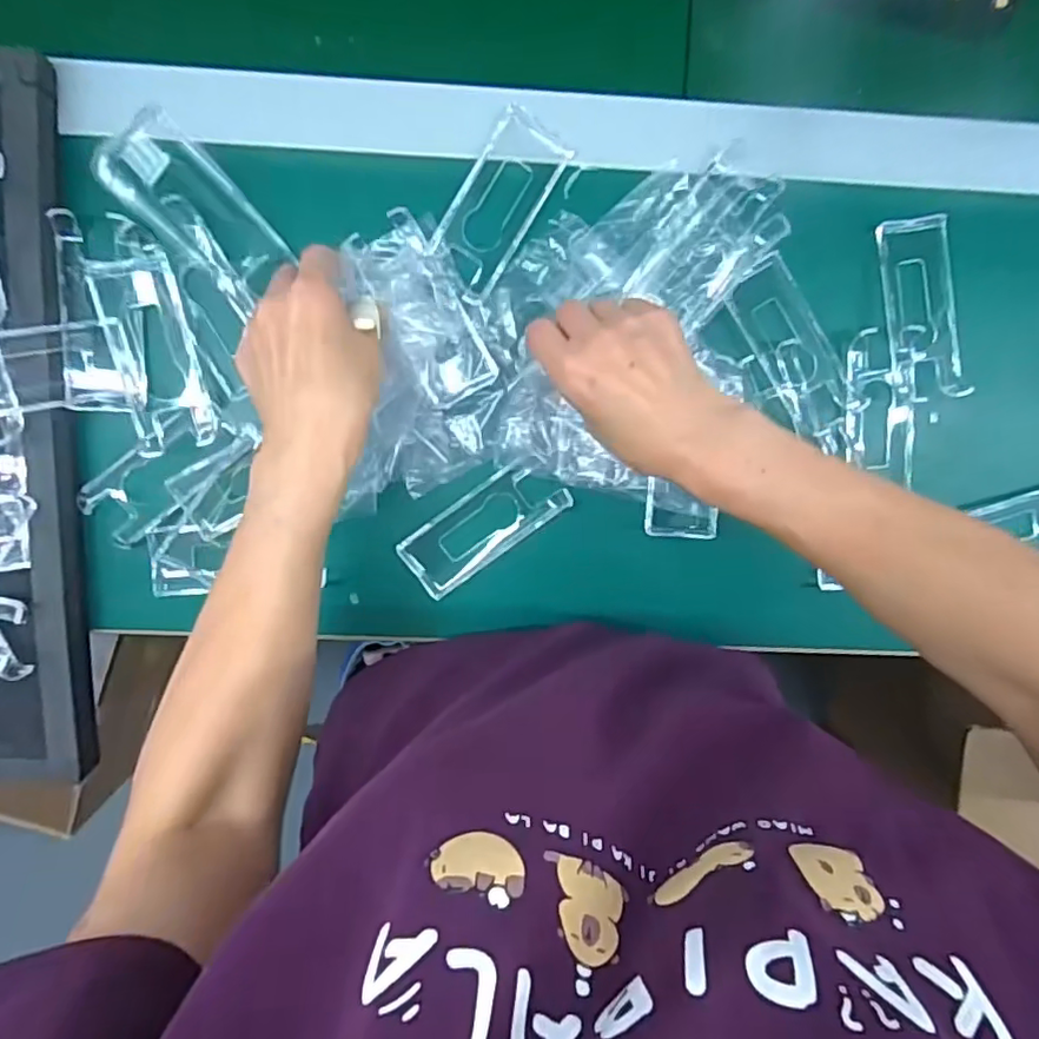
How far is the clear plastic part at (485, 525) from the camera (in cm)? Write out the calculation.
Opposite edges: (414, 577), (549, 480)
Physical size ≈ 10.6 cm
Size in the image = √((549 − 414)² + (577 − 480)²) = 166 px
Focal length ≈ 660 px
Depth = focal length × physical size / size in the image = 660 × 10.6 / 166 = 42.1 cm
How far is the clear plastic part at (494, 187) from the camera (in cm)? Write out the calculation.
Opposite edges: (544, 128), (456, 267)
Physical size ≈ 9.6 cm
Size in the image = √((544 − 456)² + (267 − 128)²) = 165 px
Depth = focal length × physical size / size in the image = 660 × 9.6 / 165 = 38.4 cm
